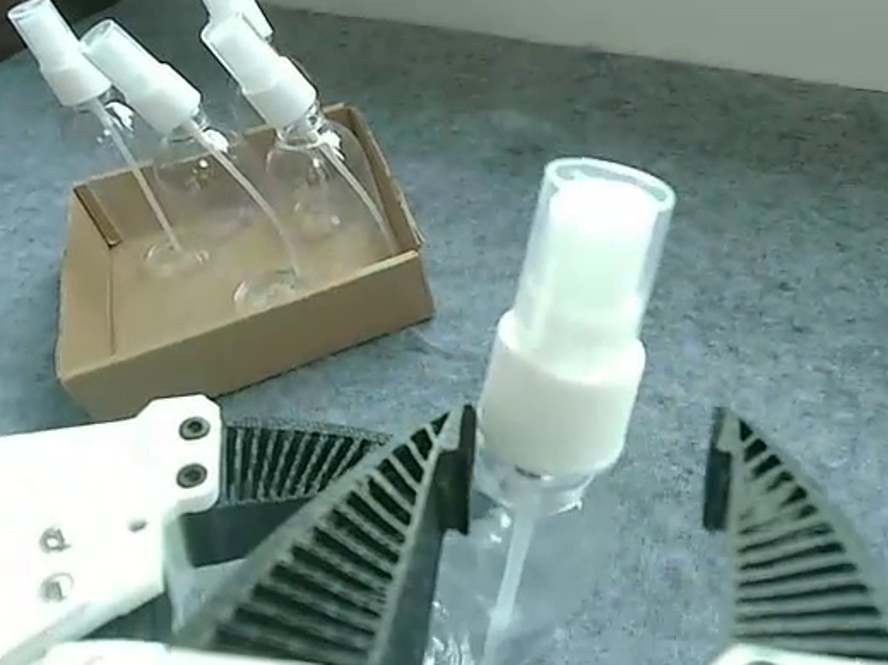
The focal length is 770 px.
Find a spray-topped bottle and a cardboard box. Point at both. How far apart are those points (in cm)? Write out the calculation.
Spray-topped bottle: at (100, 120), depth ≈ 35.7 cm
Cardboard box: at (110, 317), depth ≈ 39.0 cm
Gap in the image plane ≈ 9.3 cm
Depth gap = 39.0 - 35.7 = 3.3 cm
Total distance = sqrt(gap in the image plane^2 + depth gap^2) = sqrt(9.3^2 + 3.3^2) = 9.9 cm
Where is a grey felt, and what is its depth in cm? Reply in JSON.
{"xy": [866, 282], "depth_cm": 35.4}
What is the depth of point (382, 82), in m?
0.53
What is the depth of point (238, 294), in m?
0.39
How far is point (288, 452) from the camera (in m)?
0.17
